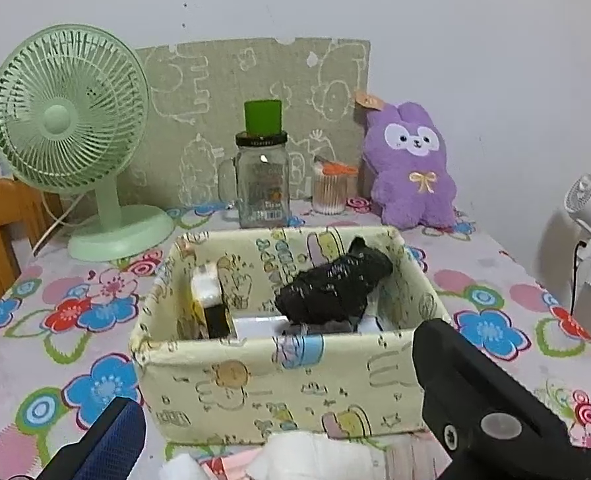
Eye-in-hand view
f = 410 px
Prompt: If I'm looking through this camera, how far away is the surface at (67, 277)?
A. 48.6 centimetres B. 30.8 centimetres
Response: A.

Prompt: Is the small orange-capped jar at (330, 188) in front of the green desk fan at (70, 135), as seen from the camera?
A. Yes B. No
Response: B.

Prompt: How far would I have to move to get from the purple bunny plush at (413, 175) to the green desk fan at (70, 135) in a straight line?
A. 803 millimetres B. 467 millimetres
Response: B.

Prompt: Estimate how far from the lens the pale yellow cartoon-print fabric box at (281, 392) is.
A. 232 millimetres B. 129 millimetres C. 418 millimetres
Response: A.

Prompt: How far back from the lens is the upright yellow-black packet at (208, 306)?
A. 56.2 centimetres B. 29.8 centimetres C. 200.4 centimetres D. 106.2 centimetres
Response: B.

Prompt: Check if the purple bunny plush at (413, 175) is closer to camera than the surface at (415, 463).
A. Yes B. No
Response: B.

